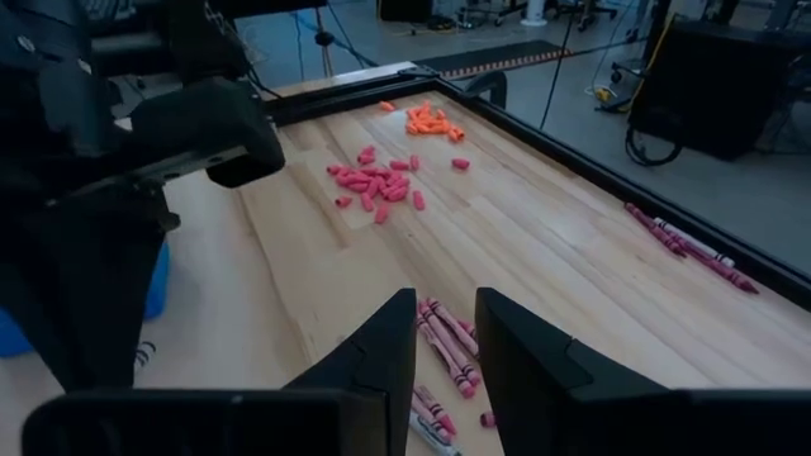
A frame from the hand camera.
1. How far in the gripper's pointing direction does the red-pink crayon seen at (460, 380) lie beyond the fingertips? Roughly is fine. Use a full sentence.
Moving straight along its axis, the tool tip reaches the level of the red-pink crayon seen at (460, 380) after 15 centimetres.
2. Lateral offset, tool tip to the red-pink crayon seen at (460, 380)? Roughly is fine. Use a full sentence.
Taken left-right from the claw, the red-pink crayon seen at (460, 380) is located 3 centimetres right.
3. Determine the vertical component, in the gripper camera image, of the red-pink crayon seen at (460, 380)'s offset from the gripper's pointing line. Roughly is fine. Use a full sentence.
In the wrist camera image, the vertical offset of the red-pink crayon seen at (460, 380) from the gripper's pointing line is 15 centimetres down.
